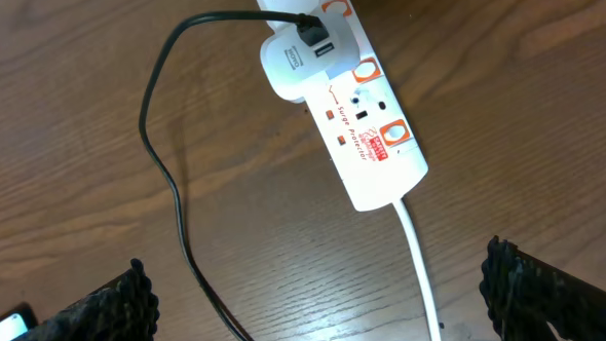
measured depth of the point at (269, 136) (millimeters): 299
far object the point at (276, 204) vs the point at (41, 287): point at (41, 287)
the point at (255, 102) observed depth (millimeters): 300
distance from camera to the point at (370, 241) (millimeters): 286
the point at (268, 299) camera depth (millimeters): 305
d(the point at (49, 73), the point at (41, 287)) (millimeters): 223
